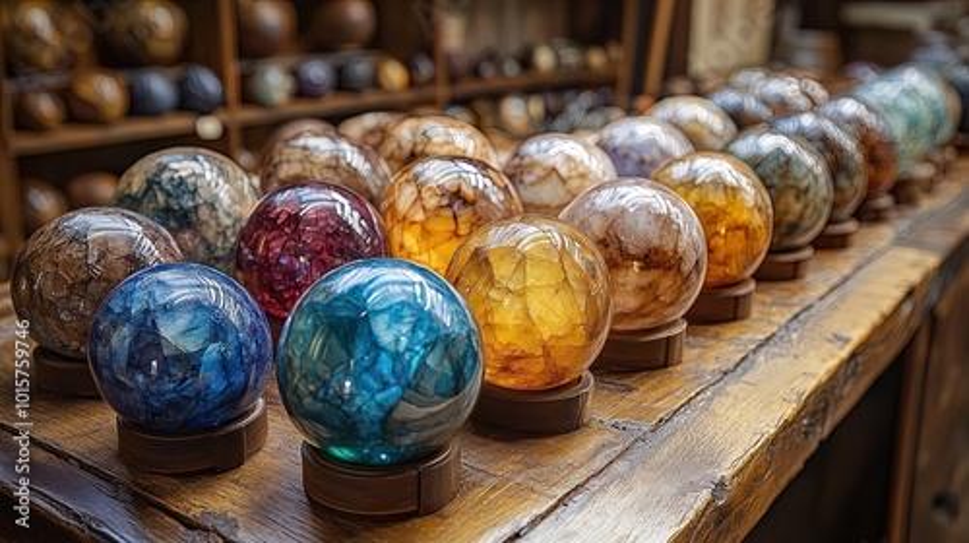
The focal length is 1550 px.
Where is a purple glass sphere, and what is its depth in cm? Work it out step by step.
Position in the image: (303, 241)
Opposite edges: (239, 280), (369, 204)
Size in pixels = √((369 - 239)² + (280 - 204)²) = 151 px
Physical size ≈ 9.1 cm
Distance = focal length · physical size / size in pixels = 1550 · 9.1 / 151 = 93.4 cm
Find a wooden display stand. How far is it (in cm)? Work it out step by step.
Position in the image: (382, 483)
Opposite edges: (303, 485), (458, 483)
Size in pixels = √((458 - 303)² + (485 - 483)²) = 155 px
Physical size ≈ 8.0 cm
Distance = focal length · physical size / size in pixels = 1550 · 8.0 / 155 = 80.0 cm
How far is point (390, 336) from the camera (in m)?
0.778
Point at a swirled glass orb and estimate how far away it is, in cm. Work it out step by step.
Position in the image: (380, 363)
Opposite edges: (318, 448), (442, 278)
Size in pixels = √((442 - 318)² + (448 - 278)²) = 210 px
Physical size ≈ 10.7 cm
Distance = focal length · physical size / size in pixels = 1550 · 10.7 / 210 = 79.0 cm
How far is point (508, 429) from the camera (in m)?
0.898
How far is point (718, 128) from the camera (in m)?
1.267
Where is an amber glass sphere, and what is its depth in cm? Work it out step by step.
Position in the image: (533, 299)
Opposite edges: (506, 220), (562, 383)
Size in pixels = √((562 - 506)² + (383 - 220)²) = 172 px
Physical size ≈ 9.7 cm
Distance = focal length · physical size / size in pixels = 1550 · 9.7 / 172 = 87.4 cm
